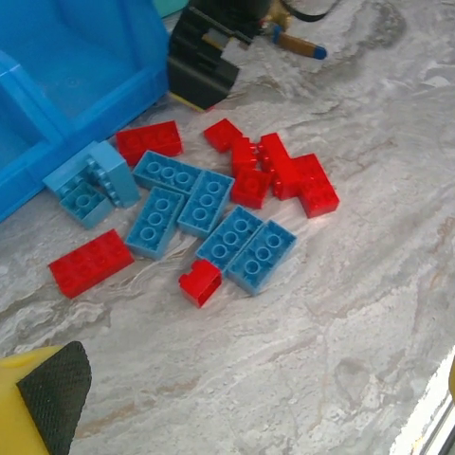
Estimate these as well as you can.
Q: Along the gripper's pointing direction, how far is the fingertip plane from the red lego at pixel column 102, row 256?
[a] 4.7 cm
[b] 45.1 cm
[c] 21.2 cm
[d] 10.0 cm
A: c
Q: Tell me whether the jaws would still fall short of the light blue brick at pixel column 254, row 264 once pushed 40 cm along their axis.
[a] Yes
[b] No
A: b
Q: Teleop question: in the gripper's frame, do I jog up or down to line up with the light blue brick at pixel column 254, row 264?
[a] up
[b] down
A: b
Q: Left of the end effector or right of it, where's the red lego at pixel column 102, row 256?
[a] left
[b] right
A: a
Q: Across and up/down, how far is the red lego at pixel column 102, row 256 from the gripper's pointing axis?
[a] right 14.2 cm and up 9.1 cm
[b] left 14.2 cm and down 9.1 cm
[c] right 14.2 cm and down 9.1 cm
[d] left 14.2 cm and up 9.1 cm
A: b
